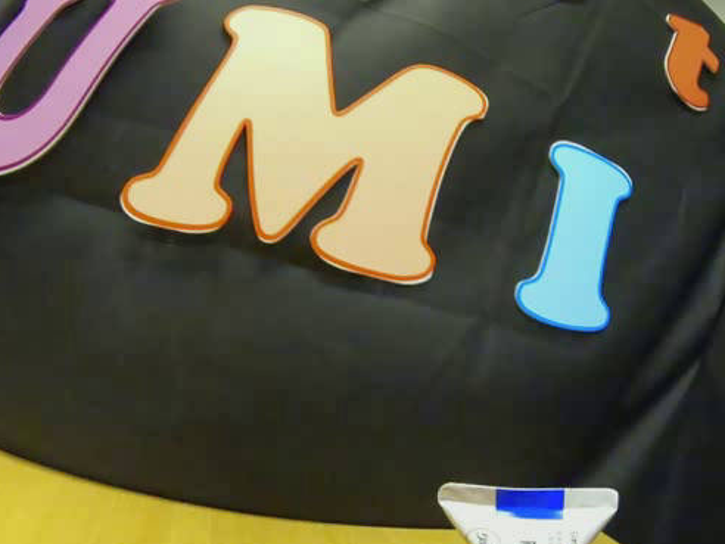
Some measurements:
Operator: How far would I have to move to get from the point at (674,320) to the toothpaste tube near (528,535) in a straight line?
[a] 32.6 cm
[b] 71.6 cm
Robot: [b] 71.6 cm
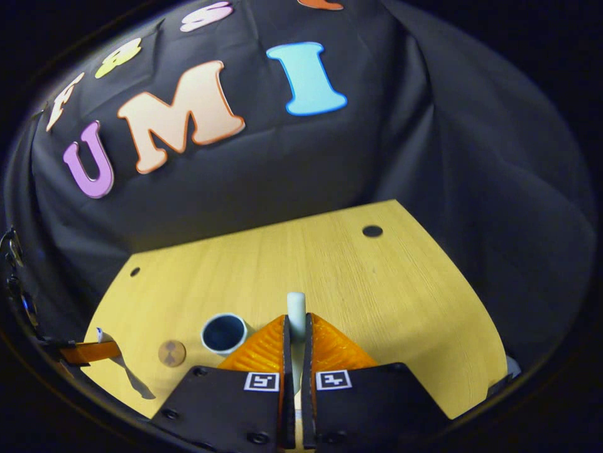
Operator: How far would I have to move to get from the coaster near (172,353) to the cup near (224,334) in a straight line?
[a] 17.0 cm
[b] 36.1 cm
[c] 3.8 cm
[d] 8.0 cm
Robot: [a] 17.0 cm
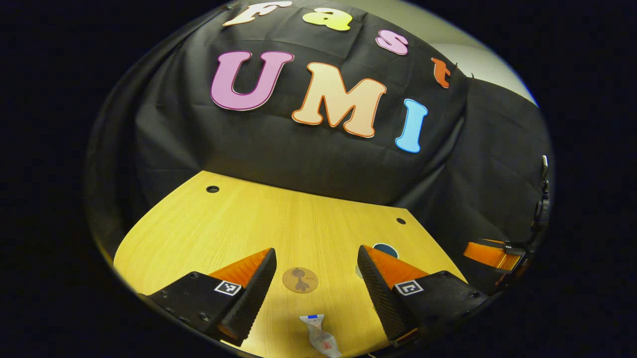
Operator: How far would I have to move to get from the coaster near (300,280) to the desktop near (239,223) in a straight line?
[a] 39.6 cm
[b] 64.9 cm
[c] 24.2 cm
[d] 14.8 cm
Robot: [c] 24.2 cm
